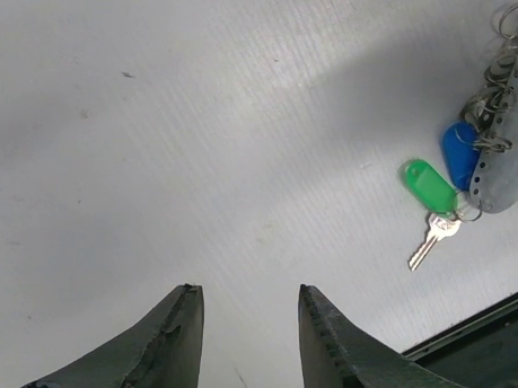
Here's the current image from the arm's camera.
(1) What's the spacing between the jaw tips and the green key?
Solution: approximately 224 millimetres
